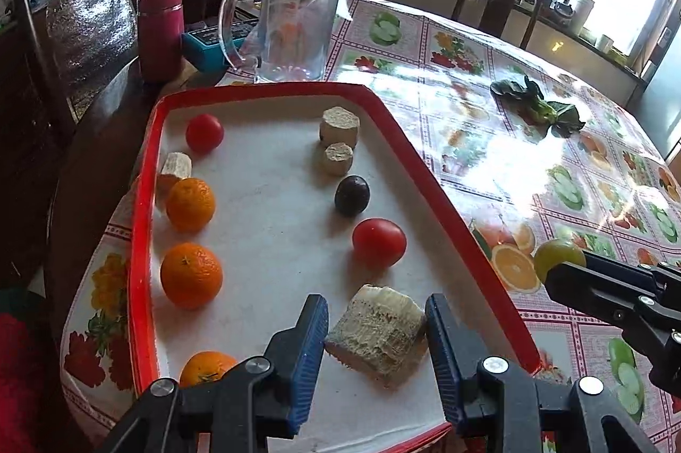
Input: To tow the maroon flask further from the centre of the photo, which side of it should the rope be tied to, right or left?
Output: left
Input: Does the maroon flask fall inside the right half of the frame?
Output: no
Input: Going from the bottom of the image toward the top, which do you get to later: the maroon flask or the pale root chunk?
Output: the maroon flask
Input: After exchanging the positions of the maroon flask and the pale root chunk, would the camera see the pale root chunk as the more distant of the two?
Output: yes
